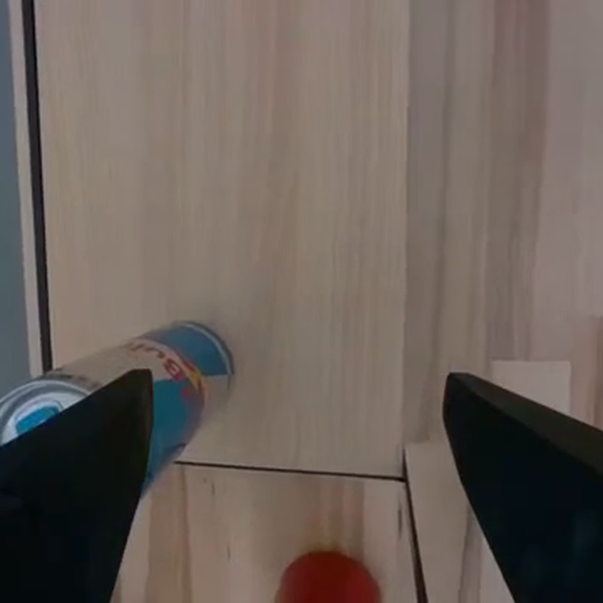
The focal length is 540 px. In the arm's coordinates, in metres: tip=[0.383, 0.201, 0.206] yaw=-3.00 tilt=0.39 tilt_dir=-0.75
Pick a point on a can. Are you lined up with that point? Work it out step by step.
Can: at (181, 350)
Where the gripper would land: (369, 329)
Error right in the image ~ -0.074 m
Error up in the image ~ -0.006 m
Image right, in the arm's axes = (cos(yaw), sin(yaw)) = (cos(-3.00), sin(-3.00)) = (-0.990, -0.141)
Image up, in the arm's axes = (-sin(yaw), cos(yaw)) = (0.141, -0.990)
Move = error right * image right + error up * image up = -0.074 * (-0.990, -0.141) + (-0.006) * (0.141, -0.990) = (0.072, 0.016) m
New position = tip + move = (0.383, 0.201) + (0.072, 0.016) = (0.455, 0.217) m
Length of the move = sqrt(0.072**2 + 0.016**2) = 0.074 m
Lined up (within 0.02 m)? 0.074 >= 0.02, so no
